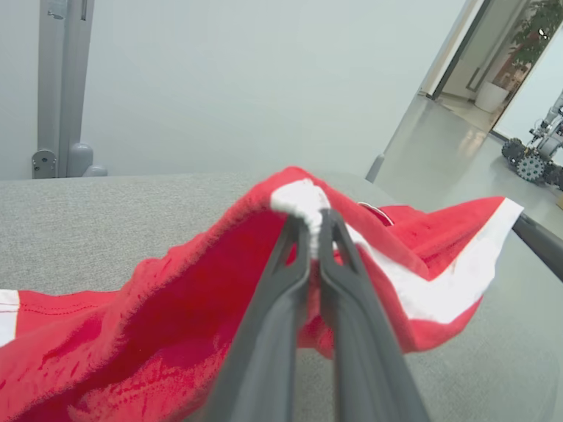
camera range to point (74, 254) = 28.4cm
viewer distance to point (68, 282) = 26.4cm
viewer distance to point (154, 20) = 58.0cm
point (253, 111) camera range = 80.6cm
